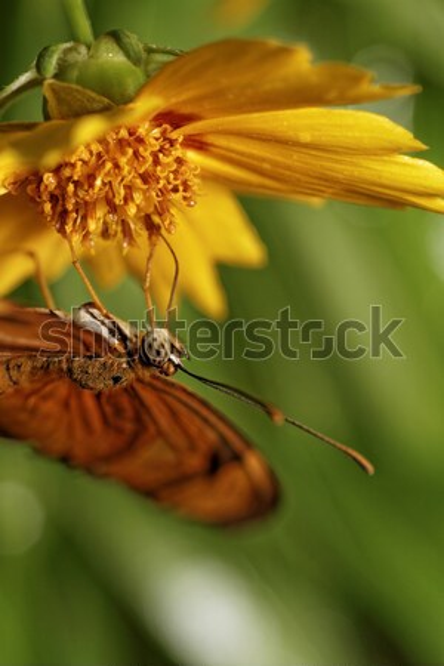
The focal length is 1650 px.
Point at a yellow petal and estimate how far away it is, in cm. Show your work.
Location: (258, 82)
Endpoints: (139, 93), (415, 88)
Size in the image = sqrt((415 - 139)**2 + (93 - 88)**2) = 276 px
Actual size ~ 1.8 cm
Distance = focal length * actual size / size in the image = 1650 * 1.8 / 276 = 10.8 cm
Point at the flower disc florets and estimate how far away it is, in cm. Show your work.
Location: (116, 187)
Endpoints: (12, 191), (196, 167)
Size in the image = sqrt((196 - 12)**2 + (191 - 167)**2) = 186 px
Actual size ~ 1.5 cm
Distance = focal length * actual size / size in the image = 1650 * 1.5 / 186 = 13.3 cm
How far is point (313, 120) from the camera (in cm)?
11.9
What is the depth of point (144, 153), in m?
0.130
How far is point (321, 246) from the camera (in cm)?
17.0
